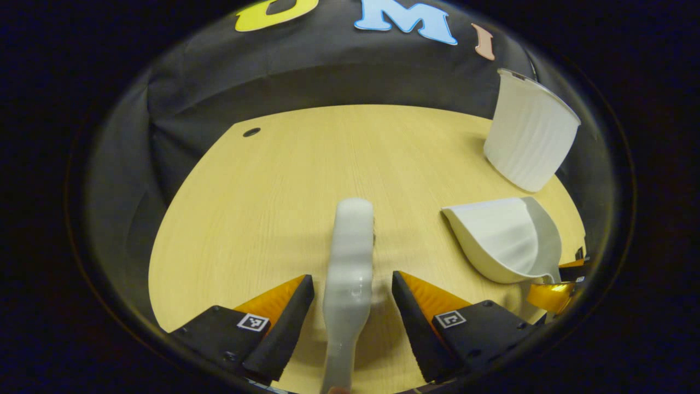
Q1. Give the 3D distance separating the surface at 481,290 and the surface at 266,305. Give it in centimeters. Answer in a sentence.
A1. The Euclidean distance from the surface at 481,290 to the surface at 266,305 measures 21.4 centimeters.

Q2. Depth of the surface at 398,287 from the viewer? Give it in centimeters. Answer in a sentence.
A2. The camera is separated from the surface at 398,287 by 10.6 centimeters.

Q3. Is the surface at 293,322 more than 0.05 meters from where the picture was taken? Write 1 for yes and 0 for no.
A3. 1

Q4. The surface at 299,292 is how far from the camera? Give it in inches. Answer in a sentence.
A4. The surface at 299,292 sits 3.9 inches from the camera.

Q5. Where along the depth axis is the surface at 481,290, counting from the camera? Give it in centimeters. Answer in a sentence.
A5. Relative to the camera, the surface at 481,290 sits at a depth of 12.8 centimeters.

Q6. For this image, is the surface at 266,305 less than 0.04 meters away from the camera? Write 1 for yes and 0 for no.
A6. 0

